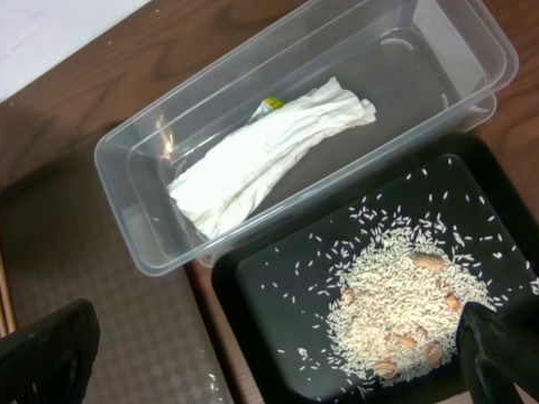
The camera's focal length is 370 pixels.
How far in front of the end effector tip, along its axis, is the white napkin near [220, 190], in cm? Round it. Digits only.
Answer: 25
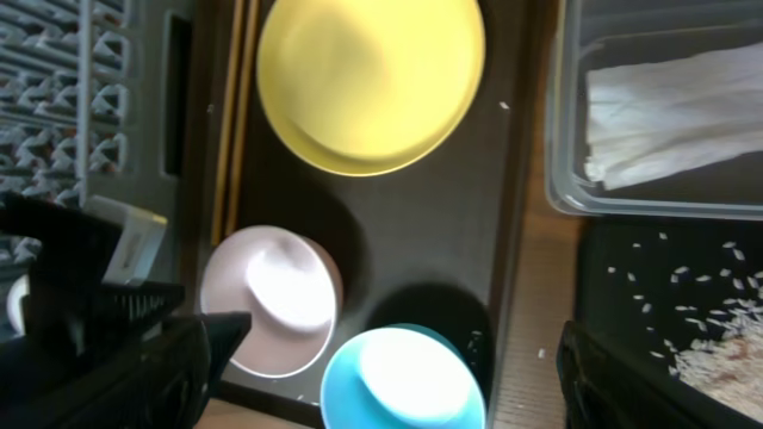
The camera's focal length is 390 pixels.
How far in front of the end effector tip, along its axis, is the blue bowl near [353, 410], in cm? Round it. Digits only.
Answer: 14
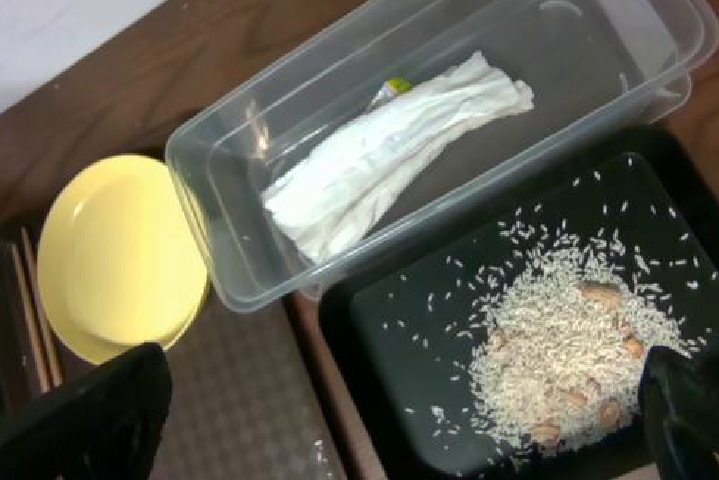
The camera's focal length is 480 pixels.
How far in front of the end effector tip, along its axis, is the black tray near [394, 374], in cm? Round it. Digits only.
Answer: 21
